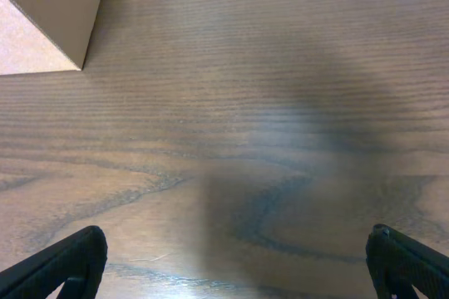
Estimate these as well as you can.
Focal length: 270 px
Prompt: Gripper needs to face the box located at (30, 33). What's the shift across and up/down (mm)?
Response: 149 left and 67 up

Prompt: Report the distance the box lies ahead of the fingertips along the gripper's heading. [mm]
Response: 139

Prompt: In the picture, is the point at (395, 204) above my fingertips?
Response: yes

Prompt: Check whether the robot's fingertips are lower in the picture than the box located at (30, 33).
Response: yes

